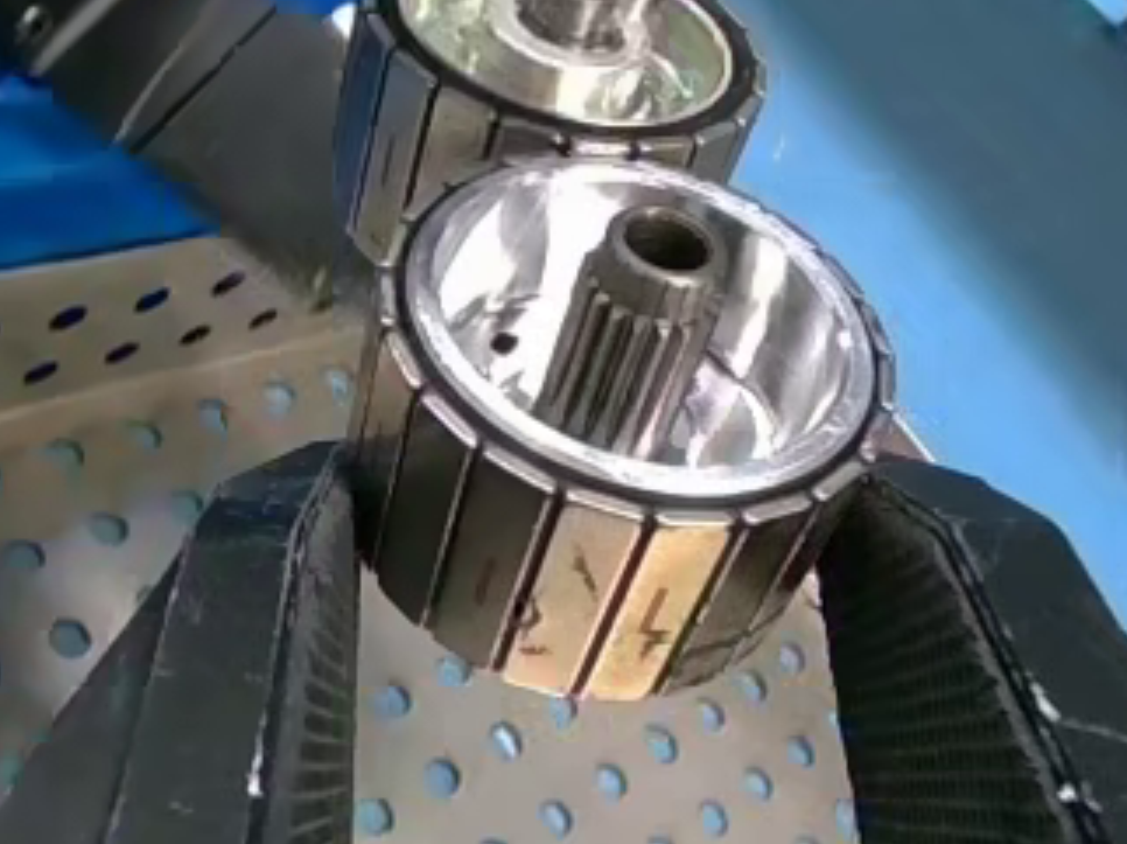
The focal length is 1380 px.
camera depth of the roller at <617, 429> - 8.6 cm
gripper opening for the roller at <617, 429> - 3.2 cm
